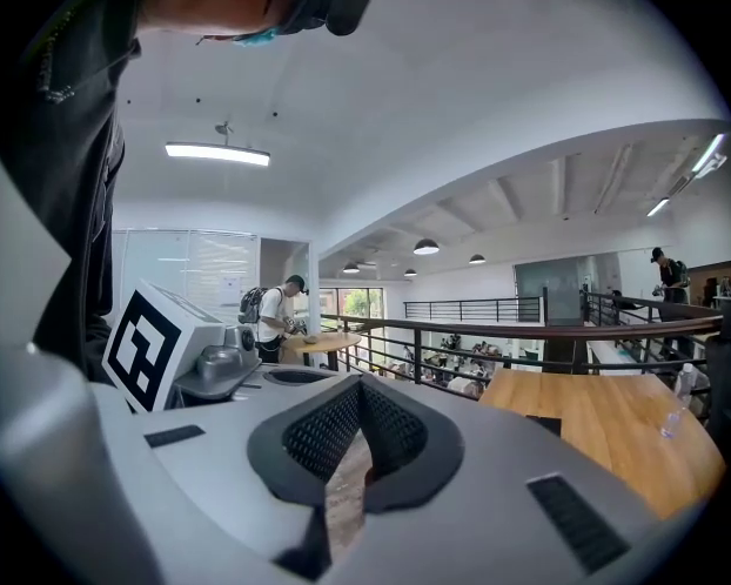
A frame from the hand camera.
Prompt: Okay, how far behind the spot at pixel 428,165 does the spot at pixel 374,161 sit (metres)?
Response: 0.59

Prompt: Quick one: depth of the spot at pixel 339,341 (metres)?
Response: 1.94

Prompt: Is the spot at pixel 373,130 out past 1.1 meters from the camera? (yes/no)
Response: Yes

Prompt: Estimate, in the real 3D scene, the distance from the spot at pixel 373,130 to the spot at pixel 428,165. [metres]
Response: 1.27

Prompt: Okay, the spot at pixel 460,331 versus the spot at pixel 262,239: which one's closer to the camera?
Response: spot at pixel 460,331

